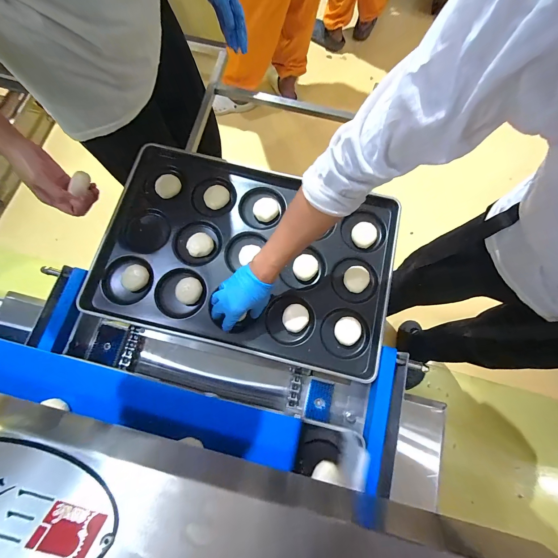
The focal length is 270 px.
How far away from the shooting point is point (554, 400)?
129.2 centimetres

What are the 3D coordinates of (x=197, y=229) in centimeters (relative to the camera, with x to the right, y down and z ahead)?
(-18.1, -11.1, 59.2)

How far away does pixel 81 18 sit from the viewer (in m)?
0.39

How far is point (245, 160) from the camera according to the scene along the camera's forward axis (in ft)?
5.49

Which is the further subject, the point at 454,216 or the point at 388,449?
the point at 454,216

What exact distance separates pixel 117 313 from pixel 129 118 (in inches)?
16.73

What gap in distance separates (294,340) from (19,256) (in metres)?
1.44

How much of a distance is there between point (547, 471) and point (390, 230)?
157.5 cm

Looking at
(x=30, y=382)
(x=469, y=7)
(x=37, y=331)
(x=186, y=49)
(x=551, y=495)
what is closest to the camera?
(x=469, y=7)

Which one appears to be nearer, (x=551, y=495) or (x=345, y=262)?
(x=345, y=262)

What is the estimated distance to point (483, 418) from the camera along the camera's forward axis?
1.28 meters

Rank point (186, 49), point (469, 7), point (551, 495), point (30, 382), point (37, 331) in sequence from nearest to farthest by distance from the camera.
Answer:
point (469, 7) < point (30, 382) < point (37, 331) < point (186, 49) < point (551, 495)

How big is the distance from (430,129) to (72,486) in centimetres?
43.2

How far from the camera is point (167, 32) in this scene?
0.54m

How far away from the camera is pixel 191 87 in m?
0.64

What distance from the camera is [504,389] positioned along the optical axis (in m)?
1.29

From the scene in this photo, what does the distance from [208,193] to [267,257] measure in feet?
0.93

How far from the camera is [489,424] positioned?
4.190 feet

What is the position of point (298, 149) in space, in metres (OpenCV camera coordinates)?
(0.119, -0.794, 1.635)

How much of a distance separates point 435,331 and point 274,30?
4.796ft

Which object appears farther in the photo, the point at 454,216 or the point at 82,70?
the point at 454,216

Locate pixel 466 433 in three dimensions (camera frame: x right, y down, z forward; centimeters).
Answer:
(89.3, 73.6, 126.5)

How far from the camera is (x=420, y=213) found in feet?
4.46
